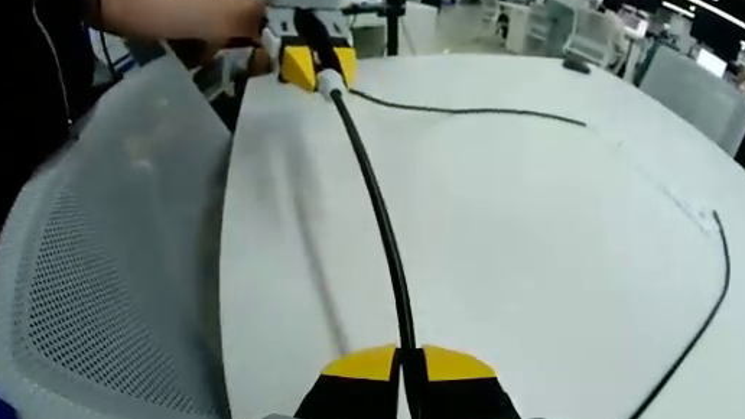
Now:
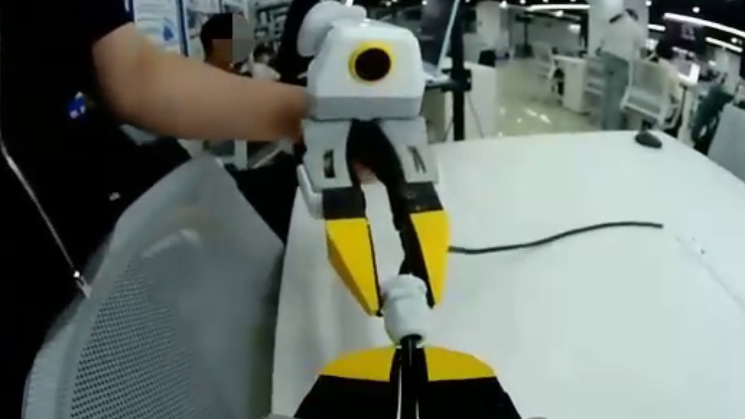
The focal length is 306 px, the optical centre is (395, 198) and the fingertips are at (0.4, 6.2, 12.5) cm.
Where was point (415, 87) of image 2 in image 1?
out of view
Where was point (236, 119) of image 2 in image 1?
[205, 19]
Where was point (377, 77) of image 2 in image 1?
out of view
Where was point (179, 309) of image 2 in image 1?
[143, 185]
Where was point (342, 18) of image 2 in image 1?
out of view
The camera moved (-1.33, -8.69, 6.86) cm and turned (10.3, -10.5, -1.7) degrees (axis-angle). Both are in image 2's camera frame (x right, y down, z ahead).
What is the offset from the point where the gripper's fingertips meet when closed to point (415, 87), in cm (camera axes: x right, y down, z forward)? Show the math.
In image 1: out of view, so can't triangulate
Depth by eye ≈ 19.1 cm
Right of the camera ≈ 1.3 cm
Down from the camera ≈ -7.3 cm
Offset = (right, down, depth) − fingertips = (1.3, -7.3, 19.1) − (0.4, 6.2, 12.5) = (0.9, -13.5, 6.6) cm
Is that point where the fingertips would close? no
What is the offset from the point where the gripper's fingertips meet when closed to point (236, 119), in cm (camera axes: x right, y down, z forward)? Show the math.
In image 1: (205, 19)
Lens distortion: too large to triangulate
Depth by eye ≈ 27.6 cm
Right of the camera ≈ -16.4 cm
Down from the camera ≈ -8.1 cm
Offset = (right, down, depth) − fingertips = (-16.4, -8.1, 27.6) − (0.4, 6.2, 12.5) = (-16.8, -14.3, 15.1) cm
Is that point where the fingertips would close? no
